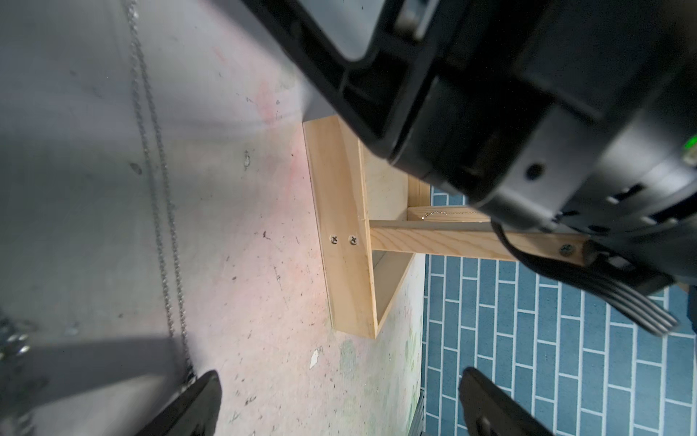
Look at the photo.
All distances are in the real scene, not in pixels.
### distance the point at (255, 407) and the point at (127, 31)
My estimate is 6.2 in.

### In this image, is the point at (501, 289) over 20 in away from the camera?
yes

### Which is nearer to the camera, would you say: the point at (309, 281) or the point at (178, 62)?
I'd say the point at (178, 62).

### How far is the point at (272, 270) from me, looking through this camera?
About 5.5 in from the camera.

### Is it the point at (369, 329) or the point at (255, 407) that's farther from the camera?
The point at (369, 329) is deeper.

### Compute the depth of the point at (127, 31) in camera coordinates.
The point at (127, 31) sits about 3.0 in away.

